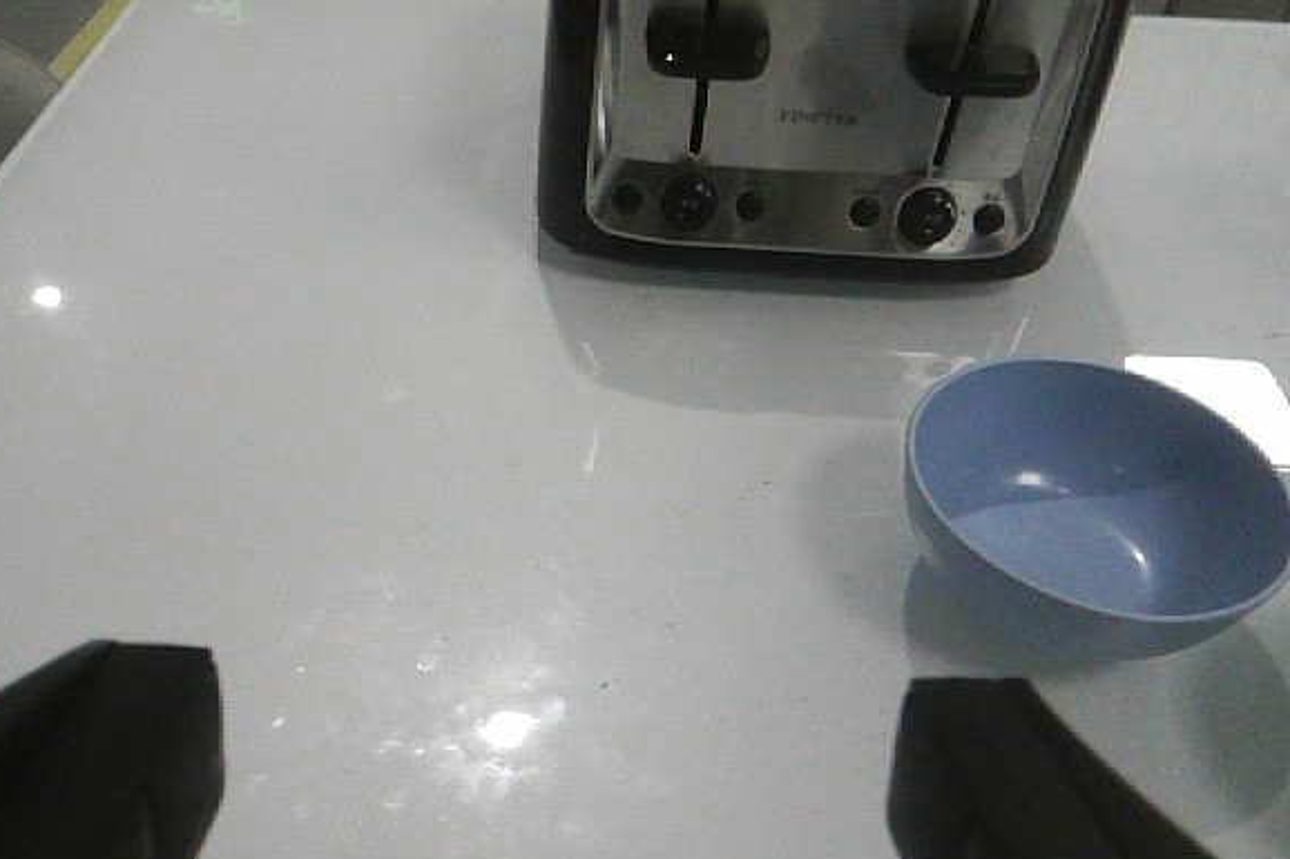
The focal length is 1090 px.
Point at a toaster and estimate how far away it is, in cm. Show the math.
Pixel: (896, 139)
Opposite edges: (541, 139), (1088, 139)
Span in pixels = 1088 - 541 = 547 px
Real span ≈ 25.6 cm
Distance = focal length × real span / span in pixels = 1090 × 25.6 / 547 = 51.0 cm
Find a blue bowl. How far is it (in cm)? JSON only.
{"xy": [1099, 514], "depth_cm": 45.3}
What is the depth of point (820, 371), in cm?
52.8
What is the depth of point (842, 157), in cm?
52.5
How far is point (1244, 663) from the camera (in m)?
0.41
